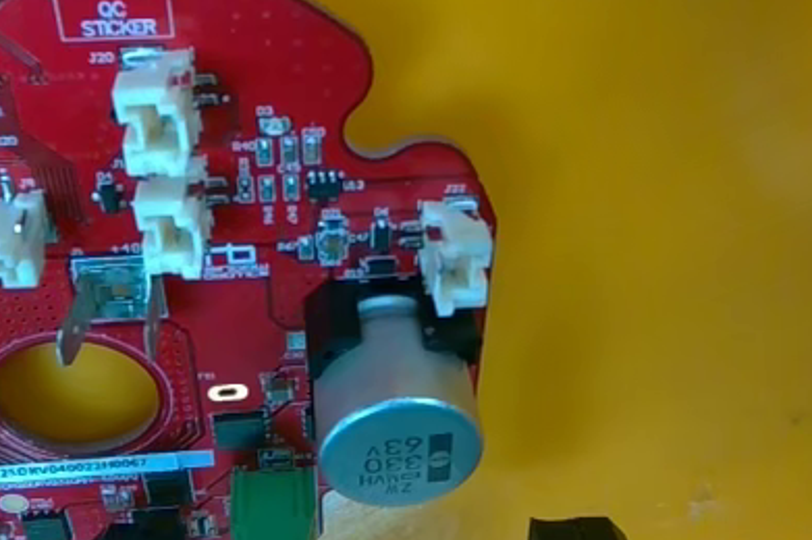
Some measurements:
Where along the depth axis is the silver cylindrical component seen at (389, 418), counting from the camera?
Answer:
74 mm
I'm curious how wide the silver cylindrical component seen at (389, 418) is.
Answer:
15 mm
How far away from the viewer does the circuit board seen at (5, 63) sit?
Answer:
70 mm
